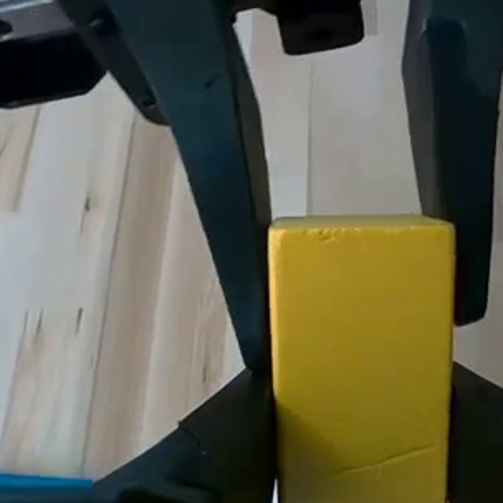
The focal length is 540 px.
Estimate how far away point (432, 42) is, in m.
0.094
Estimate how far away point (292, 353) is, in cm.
8.7
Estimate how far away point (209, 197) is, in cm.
9.5
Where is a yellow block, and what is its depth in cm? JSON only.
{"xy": [361, 277], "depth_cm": 8.5}
